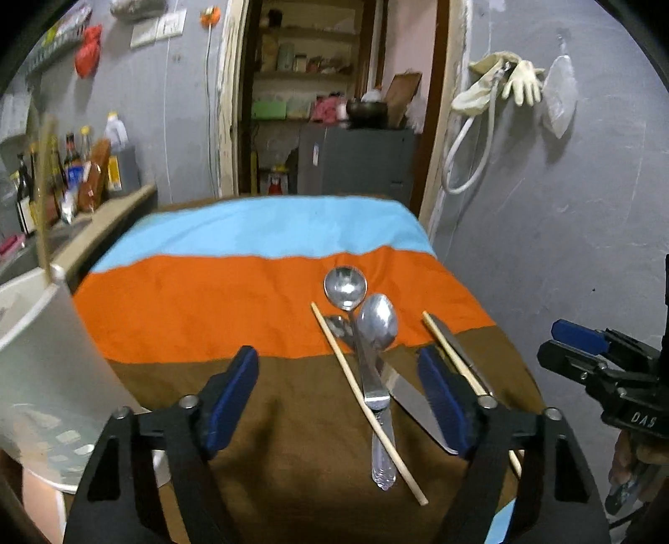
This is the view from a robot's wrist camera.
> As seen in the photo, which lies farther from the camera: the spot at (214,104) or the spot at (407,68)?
spot at (407,68)
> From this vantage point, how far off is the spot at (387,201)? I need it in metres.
0.457
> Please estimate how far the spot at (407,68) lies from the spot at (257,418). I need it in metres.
1.667
